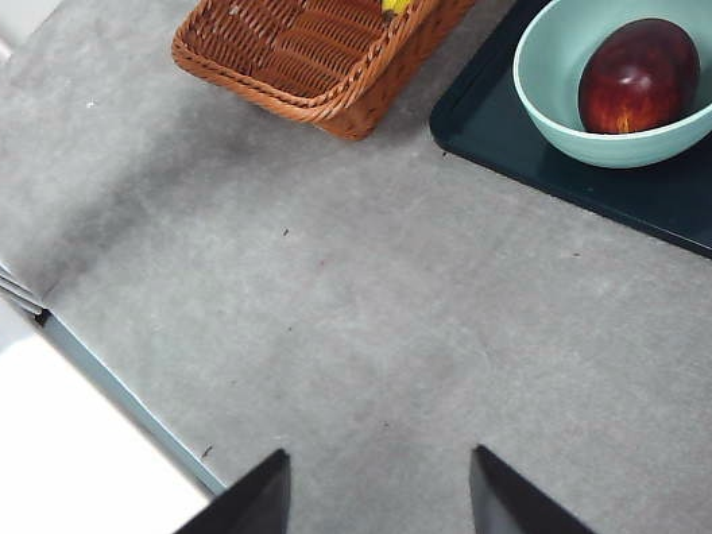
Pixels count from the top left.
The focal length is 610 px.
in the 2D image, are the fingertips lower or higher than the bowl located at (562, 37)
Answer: Lower.
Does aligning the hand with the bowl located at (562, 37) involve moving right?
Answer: Yes.
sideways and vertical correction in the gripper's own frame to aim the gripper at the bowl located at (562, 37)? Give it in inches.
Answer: Right: 4.3 in and up: 3.9 in.
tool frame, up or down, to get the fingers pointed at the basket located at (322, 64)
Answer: Up.
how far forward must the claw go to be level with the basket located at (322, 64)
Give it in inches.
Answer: 16.1 in.
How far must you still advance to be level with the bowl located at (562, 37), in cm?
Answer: 29.0 cm.
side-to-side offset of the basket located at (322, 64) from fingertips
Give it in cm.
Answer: Left: 4.2 cm.
